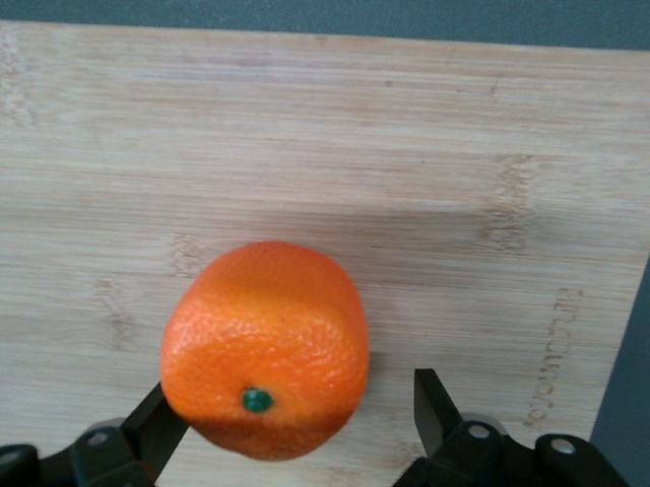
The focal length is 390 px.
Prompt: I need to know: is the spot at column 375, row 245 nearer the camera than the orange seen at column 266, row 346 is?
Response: no

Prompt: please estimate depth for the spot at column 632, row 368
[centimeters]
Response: 17.4 cm

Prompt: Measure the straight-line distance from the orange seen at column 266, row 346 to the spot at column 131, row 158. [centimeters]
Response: 9.2 cm

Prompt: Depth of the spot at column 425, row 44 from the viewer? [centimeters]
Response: 13.2 cm

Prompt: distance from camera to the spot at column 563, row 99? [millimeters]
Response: 133 mm

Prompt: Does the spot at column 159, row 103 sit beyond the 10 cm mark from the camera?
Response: yes

